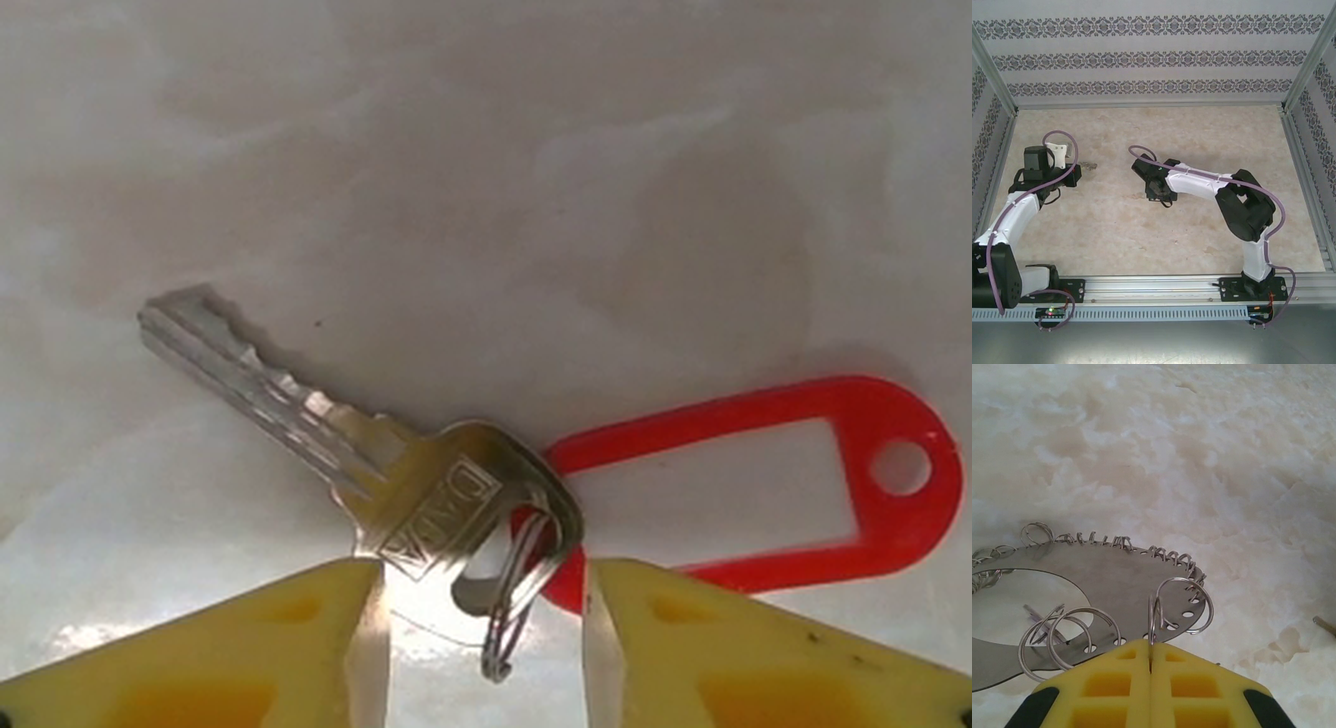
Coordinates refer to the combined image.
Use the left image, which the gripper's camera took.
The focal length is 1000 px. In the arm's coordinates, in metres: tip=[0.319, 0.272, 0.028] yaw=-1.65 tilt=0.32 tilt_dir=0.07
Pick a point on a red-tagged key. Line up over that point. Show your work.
Red-tagged key: pixel (335, 428)
Going straight down, the gripper lands at: (493, 527)
Gap right in the picture ~ -0.017 m
Gap up in the picture ~ 0.012 m
Picture right, in the arm's axes = (cos(yaw), sin(yaw)) = (cos(-1.65), sin(-1.65)) = (-0.079, -0.997)
Picture up, in the arm's axes = (-sin(yaw), cos(yaw)) = (0.997, -0.079)
Move = gap right * picture right + gap up * picture up = -0.017 * (-0.079, -0.997) + 0.012 * (0.997, -0.079) = (0.013, 0.016) m
New position = tip + move = (0.319, 0.272) + (0.013, 0.016) = (0.332, 0.288) m
Distance to move = sqrt(0.013**2 + 0.016**2) = 0.021 m
Lined up before moving (within 0.02 m)? 0.021 >= 0.02, so no
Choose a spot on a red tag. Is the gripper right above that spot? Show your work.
Red tag: pixel (765, 486)
Going straight down, the gripper lands at: (493, 527)
Gap right in the picture ~ 0.031 m
Gap up in the picture ~ 0.004 m
Picture right, in the arm's axes = (cos(yaw), sin(yaw)) = (cos(-1.65), sin(-1.65)) = (-0.079, -0.997)
Picture up, in the arm's axes = (-sin(yaw), cos(yaw)) = (0.997, -0.079)
Move = gap right * picture right + gap up * picture up = 0.031 * (-0.079, -0.997) + 0.004 * (0.997, -0.079) = (0.002, -0.031) m
New position = tip + move = (0.319, 0.272) + (0.002, -0.031) = (0.321, 0.241) m
Distance to move = sqrt(0.002**2 + (-0.031)**2) = 0.031 m
Lined up (within 0.02 m)? 0.031 >= 0.02, so no
